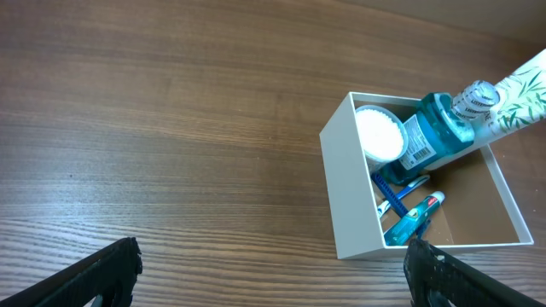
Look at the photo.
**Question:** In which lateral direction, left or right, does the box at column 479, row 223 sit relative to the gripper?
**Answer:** right

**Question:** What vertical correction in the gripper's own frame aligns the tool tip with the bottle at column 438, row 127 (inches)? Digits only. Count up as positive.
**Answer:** -1.6

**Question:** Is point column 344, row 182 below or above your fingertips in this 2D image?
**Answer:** above

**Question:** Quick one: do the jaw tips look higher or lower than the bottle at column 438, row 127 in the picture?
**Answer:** lower

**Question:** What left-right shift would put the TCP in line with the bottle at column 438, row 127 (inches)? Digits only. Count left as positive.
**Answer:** -7.6

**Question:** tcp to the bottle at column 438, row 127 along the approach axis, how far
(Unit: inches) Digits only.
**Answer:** 9.1

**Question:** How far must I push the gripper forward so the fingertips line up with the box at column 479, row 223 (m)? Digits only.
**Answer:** 0.210

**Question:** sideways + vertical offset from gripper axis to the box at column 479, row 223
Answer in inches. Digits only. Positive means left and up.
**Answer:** -10.5, -6.4

